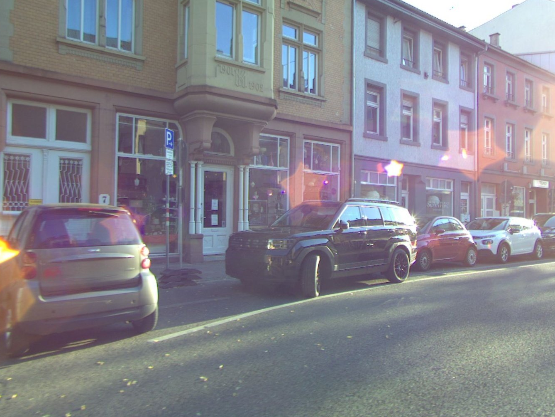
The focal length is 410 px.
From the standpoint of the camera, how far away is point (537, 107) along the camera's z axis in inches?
1070

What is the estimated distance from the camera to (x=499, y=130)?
23.7 m

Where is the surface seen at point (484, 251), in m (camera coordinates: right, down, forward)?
(6.55, 1.31, 13.81)

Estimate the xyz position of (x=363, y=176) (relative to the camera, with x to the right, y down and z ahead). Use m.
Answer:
(3.35, -1.23, 16.60)

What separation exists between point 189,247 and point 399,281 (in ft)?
18.1

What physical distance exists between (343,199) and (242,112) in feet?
19.8

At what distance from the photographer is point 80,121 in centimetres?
1073

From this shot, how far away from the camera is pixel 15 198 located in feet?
29.5

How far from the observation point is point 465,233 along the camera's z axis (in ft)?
42.9

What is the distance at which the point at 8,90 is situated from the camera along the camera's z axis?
8.59m

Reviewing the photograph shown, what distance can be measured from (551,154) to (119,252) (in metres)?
31.0

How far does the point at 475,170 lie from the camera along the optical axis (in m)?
21.9

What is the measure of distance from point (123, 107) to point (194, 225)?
3.59 meters

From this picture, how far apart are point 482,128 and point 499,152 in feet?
5.79

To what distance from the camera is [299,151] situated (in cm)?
1429

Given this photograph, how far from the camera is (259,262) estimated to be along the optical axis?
23.8ft

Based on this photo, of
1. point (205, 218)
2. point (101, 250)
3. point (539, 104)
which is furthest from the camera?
point (539, 104)

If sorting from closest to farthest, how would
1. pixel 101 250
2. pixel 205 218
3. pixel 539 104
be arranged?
pixel 101 250 → pixel 205 218 → pixel 539 104

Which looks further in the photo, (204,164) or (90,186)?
(204,164)

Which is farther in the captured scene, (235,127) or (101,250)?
(235,127)

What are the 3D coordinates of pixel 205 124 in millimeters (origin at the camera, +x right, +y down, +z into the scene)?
(-1958, -2169, 10865)

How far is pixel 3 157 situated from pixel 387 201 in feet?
47.0

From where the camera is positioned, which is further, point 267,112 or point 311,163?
point 311,163
